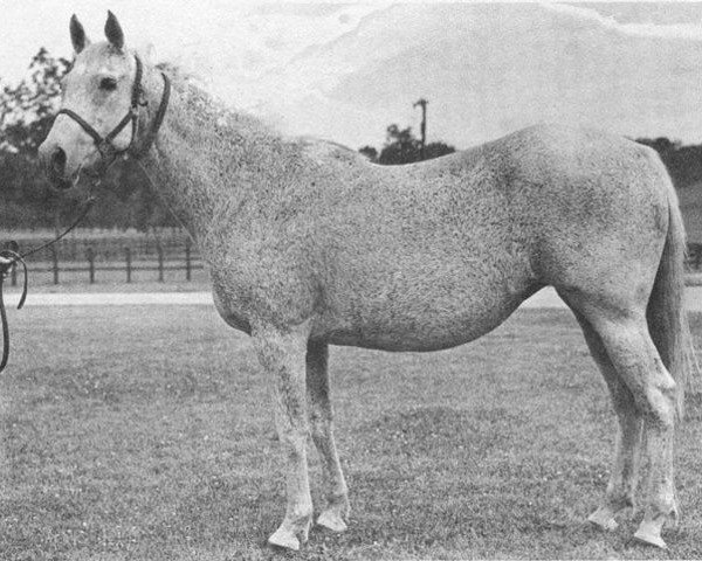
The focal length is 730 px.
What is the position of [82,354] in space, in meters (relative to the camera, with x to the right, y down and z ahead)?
(-4.10, 1.13, 11.17)

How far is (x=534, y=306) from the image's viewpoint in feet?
52.6

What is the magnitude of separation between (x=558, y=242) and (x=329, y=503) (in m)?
2.13

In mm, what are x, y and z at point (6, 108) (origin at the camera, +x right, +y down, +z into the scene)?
(-6418, -3214, 13641)

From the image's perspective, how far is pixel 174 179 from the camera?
412 centimetres

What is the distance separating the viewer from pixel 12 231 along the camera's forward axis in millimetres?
17422

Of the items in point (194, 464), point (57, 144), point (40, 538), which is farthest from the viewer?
point (194, 464)

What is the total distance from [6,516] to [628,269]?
13.8 feet

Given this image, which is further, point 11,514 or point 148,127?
point 11,514

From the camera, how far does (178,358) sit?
1080 cm

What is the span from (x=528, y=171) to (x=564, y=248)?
453 mm

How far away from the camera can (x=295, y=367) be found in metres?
3.97

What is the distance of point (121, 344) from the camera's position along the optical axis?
12039 mm

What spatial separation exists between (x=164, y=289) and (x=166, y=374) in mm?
11403

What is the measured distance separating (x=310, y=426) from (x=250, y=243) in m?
1.25

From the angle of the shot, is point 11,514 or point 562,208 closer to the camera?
point 562,208

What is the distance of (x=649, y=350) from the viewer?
3885mm

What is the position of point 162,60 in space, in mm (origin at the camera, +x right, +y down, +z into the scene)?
(-1151, -1343, 4461)

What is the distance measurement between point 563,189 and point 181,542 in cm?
294

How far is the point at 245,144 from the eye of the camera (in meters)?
4.16

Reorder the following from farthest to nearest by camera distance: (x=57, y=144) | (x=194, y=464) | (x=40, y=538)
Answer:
1. (x=194, y=464)
2. (x=40, y=538)
3. (x=57, y=144)

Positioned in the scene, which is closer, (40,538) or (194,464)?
(40,538)

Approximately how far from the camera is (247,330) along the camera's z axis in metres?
4.23
